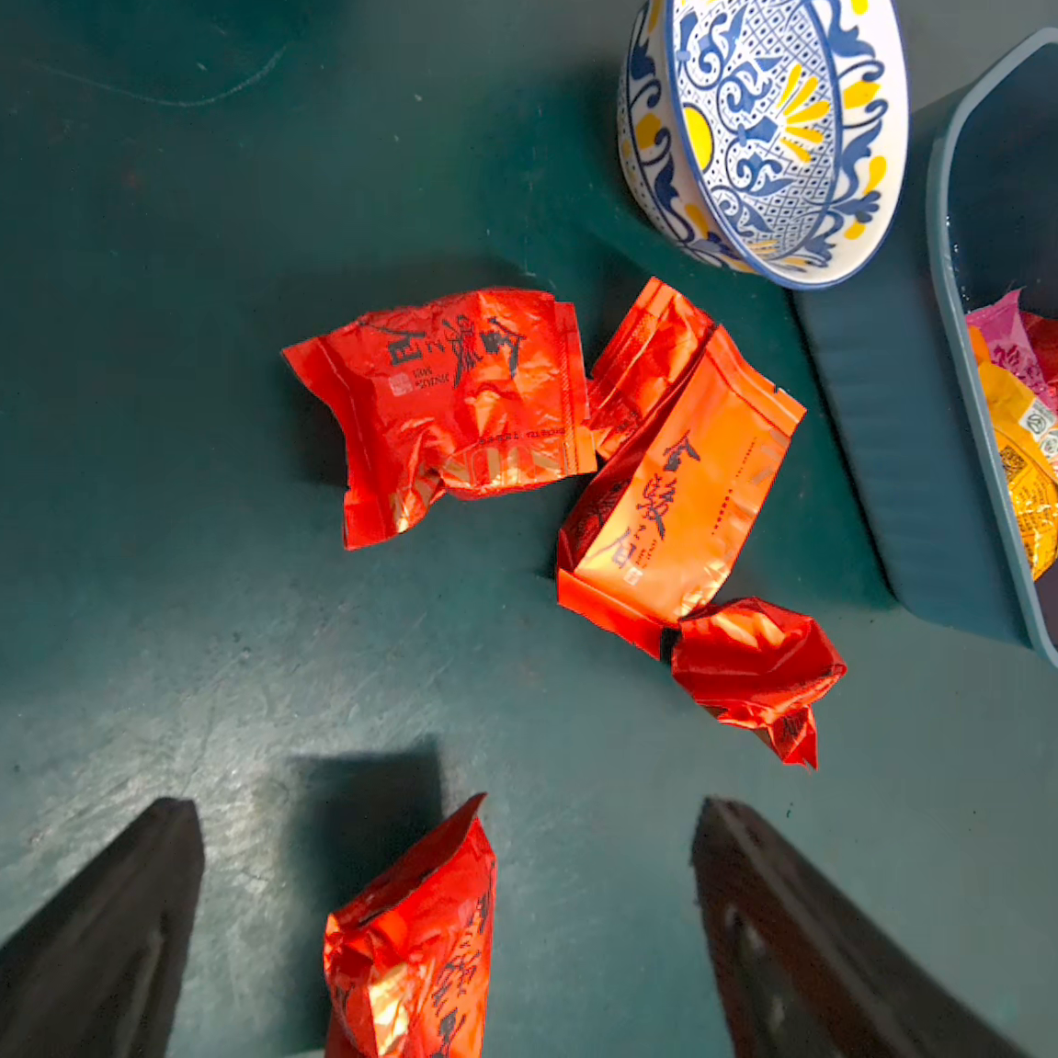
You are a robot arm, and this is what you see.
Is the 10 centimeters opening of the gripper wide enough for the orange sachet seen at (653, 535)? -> yep
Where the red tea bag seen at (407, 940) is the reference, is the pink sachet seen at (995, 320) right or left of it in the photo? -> right
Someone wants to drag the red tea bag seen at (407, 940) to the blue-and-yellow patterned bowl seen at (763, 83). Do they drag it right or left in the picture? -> right
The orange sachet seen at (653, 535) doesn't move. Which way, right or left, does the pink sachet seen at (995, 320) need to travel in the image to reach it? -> left
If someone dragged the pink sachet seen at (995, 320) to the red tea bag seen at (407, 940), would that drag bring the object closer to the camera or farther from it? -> closer
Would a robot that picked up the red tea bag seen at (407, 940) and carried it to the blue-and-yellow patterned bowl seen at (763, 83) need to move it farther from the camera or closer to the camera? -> farther
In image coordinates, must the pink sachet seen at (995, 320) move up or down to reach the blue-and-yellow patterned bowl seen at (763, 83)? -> up
